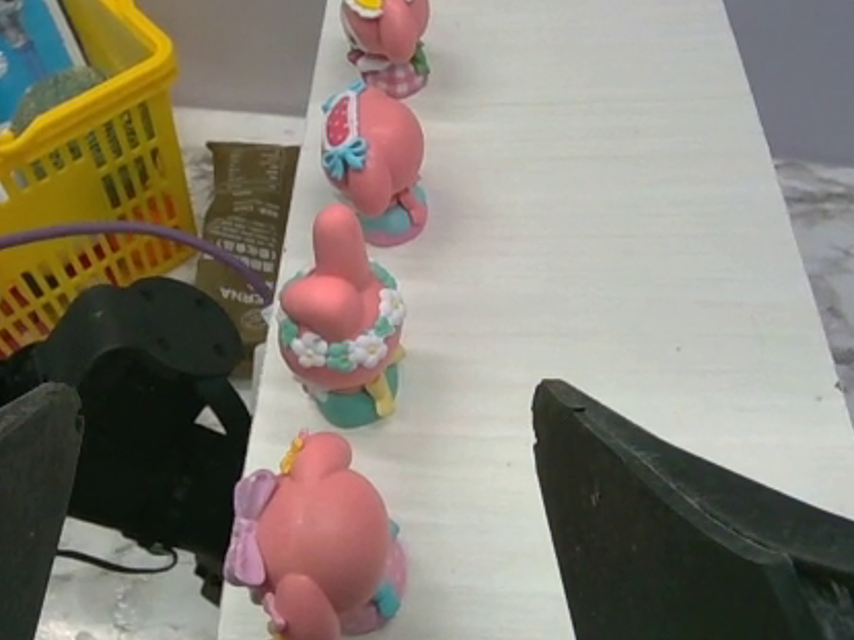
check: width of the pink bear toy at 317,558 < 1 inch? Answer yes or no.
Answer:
no
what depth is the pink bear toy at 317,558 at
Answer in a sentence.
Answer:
In camera coordinates, the pink bear toy at 317,558 has a depth of 0.201 meters.
